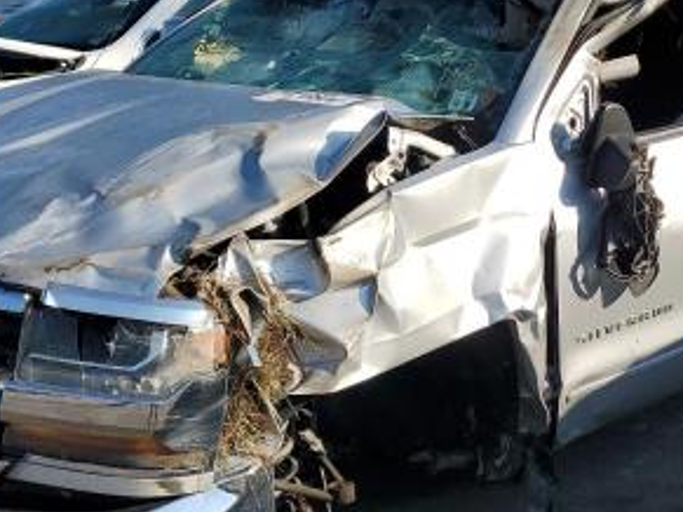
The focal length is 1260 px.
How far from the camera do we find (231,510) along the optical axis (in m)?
2.71

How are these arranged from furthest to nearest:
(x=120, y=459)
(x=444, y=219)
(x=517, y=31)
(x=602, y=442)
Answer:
1. (x=602, y=442)
2. (x=517, y=31)
3. (x=444, y=219)
4. (x=120, y=459)

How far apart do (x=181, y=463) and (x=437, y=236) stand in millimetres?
932

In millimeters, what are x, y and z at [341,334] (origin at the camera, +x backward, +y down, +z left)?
(-2959, 185, 0)

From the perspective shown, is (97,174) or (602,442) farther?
(602,442)

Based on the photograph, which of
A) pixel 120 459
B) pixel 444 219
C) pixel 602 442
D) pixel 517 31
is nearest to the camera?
pixel 120 459

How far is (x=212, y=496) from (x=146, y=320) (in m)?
0.41

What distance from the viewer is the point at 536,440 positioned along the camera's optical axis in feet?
11.6

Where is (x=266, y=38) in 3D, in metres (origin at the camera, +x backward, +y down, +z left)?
(-4.40, -0.75, 0.26)

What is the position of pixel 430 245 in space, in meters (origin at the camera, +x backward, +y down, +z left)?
(-3.18, -0.03, -0.23)

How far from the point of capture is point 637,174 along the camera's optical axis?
11.7 feet

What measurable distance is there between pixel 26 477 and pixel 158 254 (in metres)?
0.54

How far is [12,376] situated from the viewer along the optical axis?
264 cm

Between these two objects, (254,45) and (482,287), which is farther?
(254,45)

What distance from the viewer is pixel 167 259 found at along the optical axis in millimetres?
2699

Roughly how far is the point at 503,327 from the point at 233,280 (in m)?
0.93

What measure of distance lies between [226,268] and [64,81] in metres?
1.60

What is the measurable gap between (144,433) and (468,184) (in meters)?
1.13

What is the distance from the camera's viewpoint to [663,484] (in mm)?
4367

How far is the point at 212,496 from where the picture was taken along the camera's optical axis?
2.69 meters

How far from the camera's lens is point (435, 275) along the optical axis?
317cm

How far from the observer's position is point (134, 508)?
104 inches

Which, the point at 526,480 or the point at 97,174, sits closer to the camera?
the point at 97,174
